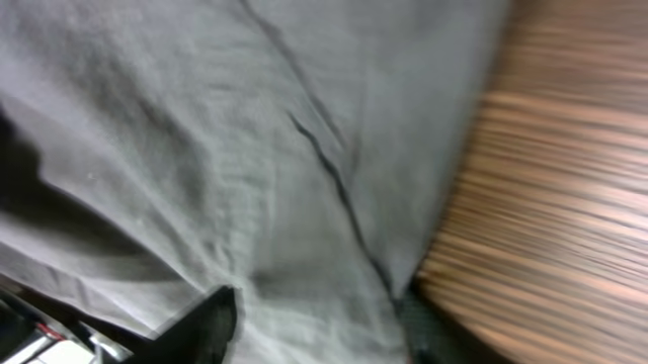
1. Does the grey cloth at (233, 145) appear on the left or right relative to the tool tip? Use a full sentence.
To grasp the grey cloth at (233, 145), the jaws have to slide left.
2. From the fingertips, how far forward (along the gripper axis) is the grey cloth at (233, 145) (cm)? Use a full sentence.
The grey cloth at (233, 145) lies ahead of the gripper tips, along the gripper axis, by 1.3 cm.
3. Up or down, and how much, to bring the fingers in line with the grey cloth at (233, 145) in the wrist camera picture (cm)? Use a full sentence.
Viewed through the wrist-mounted camera, the grey cloth at (233, 145) is displaced vertically from the gripper's boresight by 4.3 cm up.
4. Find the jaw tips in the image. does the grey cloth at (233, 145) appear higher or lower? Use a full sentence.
In the image, the grey cloth at (233, 145) appears higher than the jaw tips.
